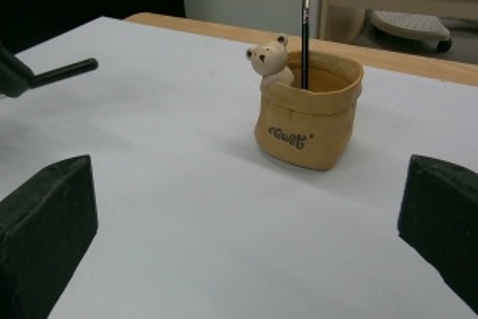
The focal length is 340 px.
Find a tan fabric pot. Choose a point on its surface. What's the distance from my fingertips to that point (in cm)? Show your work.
Where the fingertips would meet: at (243, 167), depth ≈ 11.2 cm
Tan fabric pot: at (304, 128), depth ≈ 26.1 cm
Ahead = object depth - fingertip depth = 26.1 - 11.2 = 14.9 cm
Right of the fingertips ≈ 5.8 cm
Down from the fingertips ≈ -2.1 cm
Distance = sqrt(ahead^2 + right^2 + down^2) = sqrt(14.9^2 + 5.8^2 + (-2.1)^2) = 16.1 cm
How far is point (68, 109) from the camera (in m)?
0.414
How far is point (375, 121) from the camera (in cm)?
33.0
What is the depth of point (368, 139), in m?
0.311
